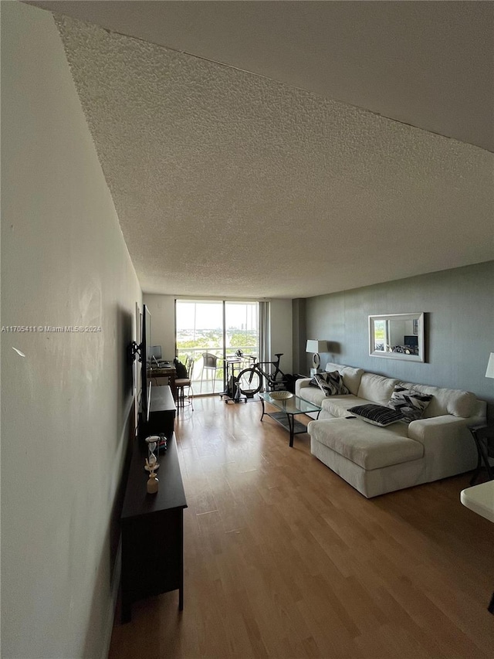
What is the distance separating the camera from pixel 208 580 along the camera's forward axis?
169 cm

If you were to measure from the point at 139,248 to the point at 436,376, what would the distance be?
155 inches

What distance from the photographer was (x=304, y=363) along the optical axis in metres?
6.66

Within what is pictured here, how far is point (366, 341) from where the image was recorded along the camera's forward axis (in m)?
4.75

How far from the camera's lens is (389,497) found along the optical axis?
2475mm

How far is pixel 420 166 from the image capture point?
1204 mm

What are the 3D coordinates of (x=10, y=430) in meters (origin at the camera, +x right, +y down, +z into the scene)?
(-0.38, 0.16, 0.43)

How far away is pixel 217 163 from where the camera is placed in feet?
3.88

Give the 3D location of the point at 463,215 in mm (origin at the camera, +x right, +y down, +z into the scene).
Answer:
(1422, -745, 1754)

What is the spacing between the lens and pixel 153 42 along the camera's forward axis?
60 centimetres

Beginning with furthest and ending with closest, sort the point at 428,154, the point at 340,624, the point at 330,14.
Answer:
the point at 340,624 → the point at 428,154 → the point at 330,14

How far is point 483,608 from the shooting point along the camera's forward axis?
1.51 metres

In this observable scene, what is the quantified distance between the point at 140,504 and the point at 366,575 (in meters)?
1.50

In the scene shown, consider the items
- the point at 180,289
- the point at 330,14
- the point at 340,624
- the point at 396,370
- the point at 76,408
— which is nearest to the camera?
the point at 330,14

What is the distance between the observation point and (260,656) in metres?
1.30

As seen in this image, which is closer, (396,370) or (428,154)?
(428,154)

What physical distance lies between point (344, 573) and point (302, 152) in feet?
7.93

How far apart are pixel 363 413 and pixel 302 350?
3441 mm

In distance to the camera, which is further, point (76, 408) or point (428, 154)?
point (428, 154)

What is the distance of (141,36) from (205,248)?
190cm

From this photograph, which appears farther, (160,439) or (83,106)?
(160,439)

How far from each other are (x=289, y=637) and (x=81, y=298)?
191cm

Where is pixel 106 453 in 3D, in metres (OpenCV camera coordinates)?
(-0.70, 0.62, 1.34)
